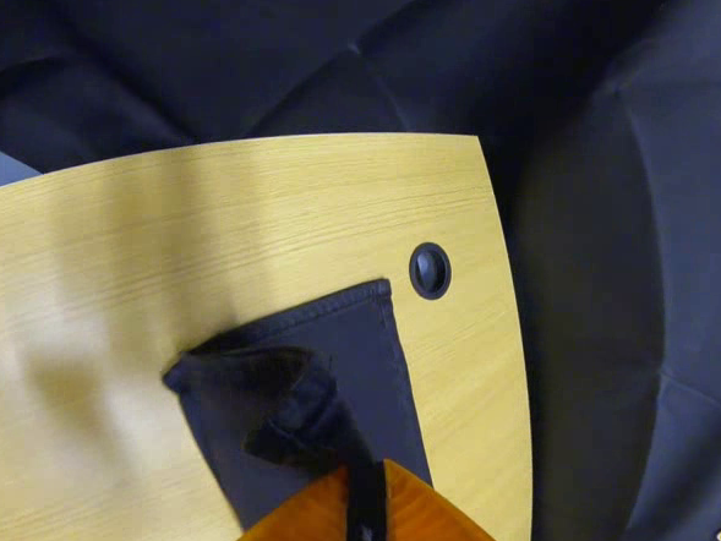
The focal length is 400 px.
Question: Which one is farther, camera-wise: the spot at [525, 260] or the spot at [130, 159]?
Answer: The spot at [525, 260].

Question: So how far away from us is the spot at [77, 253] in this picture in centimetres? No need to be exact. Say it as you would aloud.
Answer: Nineteen centimetres.

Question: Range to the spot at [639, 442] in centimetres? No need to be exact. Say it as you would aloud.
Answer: Thirty-five centimetres.

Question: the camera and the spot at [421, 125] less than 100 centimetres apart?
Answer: Yes.

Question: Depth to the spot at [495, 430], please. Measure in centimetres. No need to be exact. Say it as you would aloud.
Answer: Forty-two centimetres.

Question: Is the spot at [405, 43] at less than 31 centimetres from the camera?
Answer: No.

